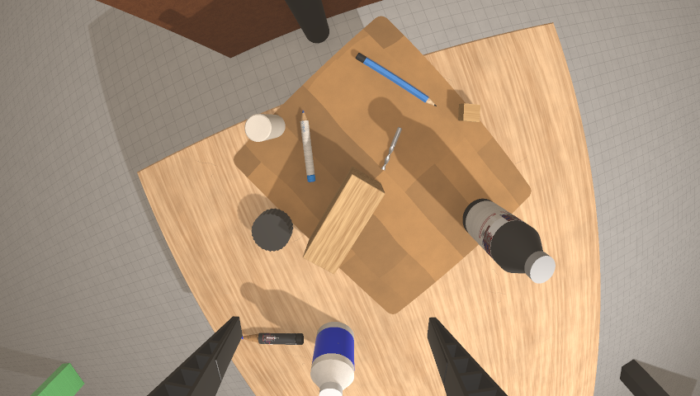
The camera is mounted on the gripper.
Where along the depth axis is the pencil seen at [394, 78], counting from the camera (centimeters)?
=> 42.3
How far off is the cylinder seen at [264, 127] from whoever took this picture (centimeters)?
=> 36.7
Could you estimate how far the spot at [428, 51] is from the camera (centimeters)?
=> 116.6
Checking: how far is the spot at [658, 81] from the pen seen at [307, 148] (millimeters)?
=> 1819
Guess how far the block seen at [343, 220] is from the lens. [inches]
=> 15.9
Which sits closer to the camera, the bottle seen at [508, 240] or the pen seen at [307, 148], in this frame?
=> bottle
